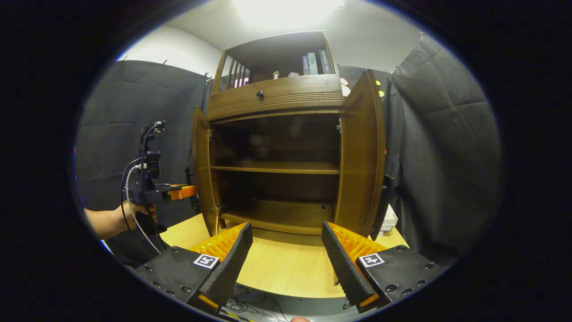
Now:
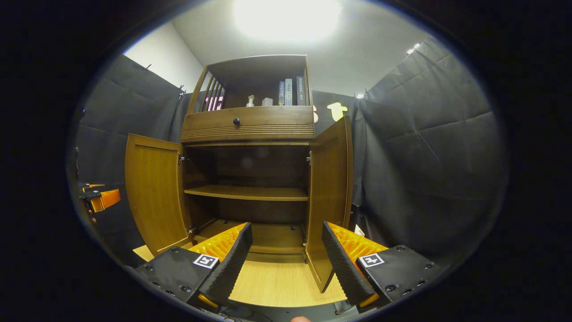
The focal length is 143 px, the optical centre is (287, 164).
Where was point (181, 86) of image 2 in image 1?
[206, 74]
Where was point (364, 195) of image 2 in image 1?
[402, 175]
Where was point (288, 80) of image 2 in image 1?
[311, 54]
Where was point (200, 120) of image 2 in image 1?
[224, 98]
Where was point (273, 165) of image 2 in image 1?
[306, 139]
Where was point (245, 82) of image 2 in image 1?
[268, 61]
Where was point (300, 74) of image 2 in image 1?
[321, 48]
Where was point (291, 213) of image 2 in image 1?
[323, 189]
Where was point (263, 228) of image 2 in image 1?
[294, 206]
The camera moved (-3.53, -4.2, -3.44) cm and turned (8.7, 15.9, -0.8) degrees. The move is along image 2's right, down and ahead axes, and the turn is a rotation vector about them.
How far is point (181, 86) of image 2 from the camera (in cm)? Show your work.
In image 1: (206, 74)
Lens distortion: too large to triangulate
Estimated depth ≈ 98.2 cm
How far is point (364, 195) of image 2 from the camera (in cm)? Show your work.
In image 1: (402, 175)
Lens distortion: too large to triangulate
Estimated depth ≈ 102.3 cm
